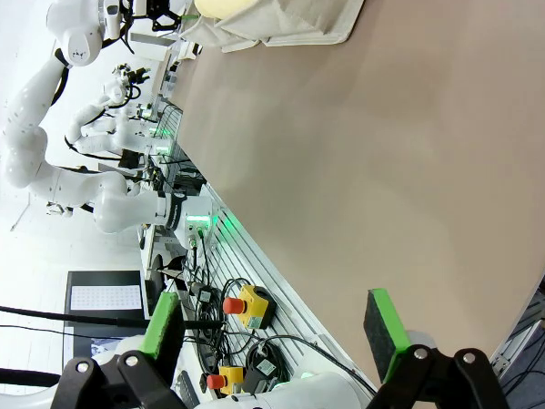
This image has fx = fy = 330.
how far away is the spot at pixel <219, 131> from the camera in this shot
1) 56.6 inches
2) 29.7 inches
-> 2
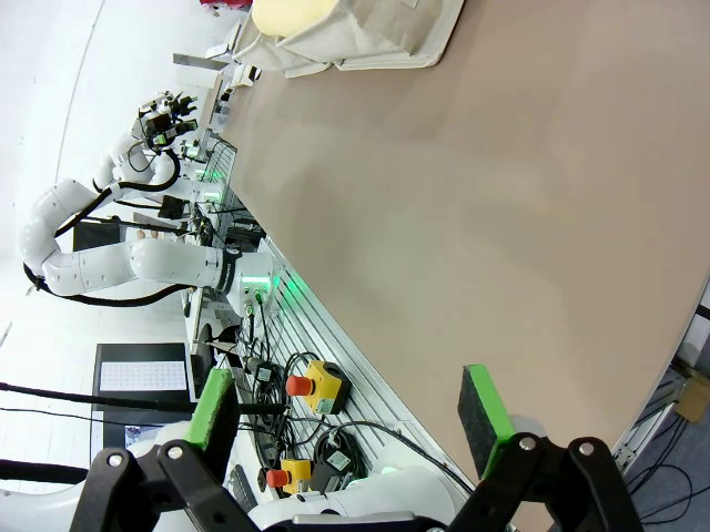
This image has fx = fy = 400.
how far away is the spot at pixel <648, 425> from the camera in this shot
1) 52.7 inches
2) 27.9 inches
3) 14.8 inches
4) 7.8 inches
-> 2
